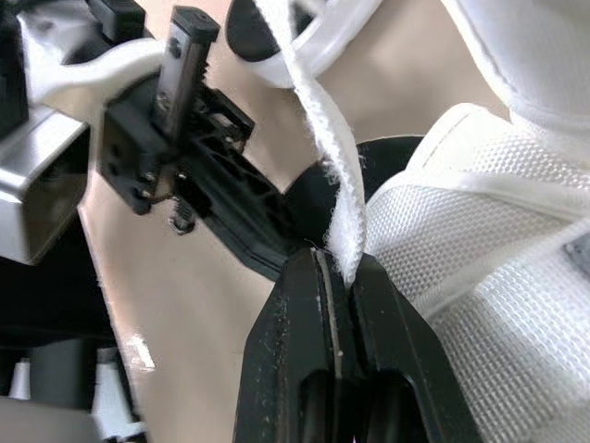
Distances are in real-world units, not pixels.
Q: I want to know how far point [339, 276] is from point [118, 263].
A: approx 247 mm
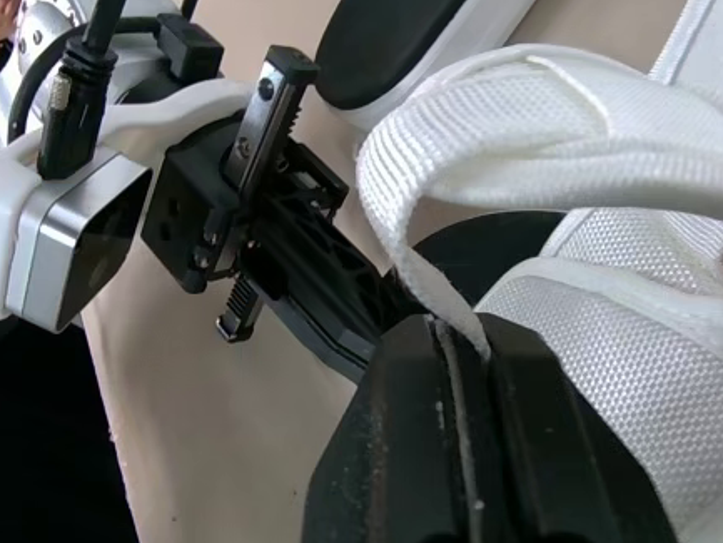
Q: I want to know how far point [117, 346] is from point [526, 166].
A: approx 330 mm
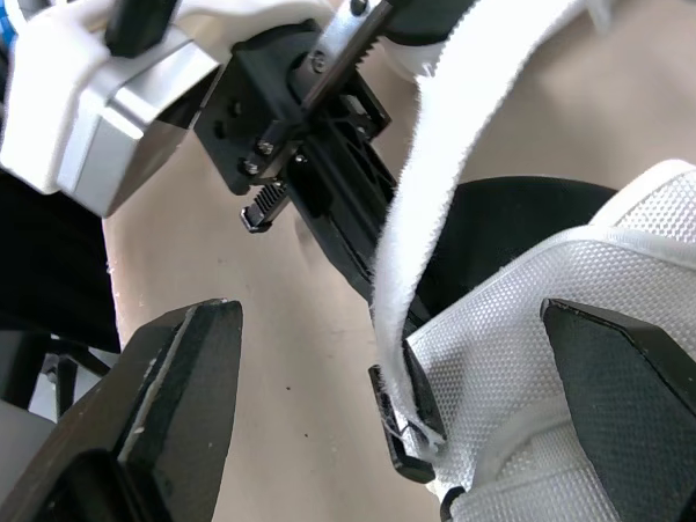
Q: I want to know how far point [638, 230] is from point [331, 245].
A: approx 84 mm
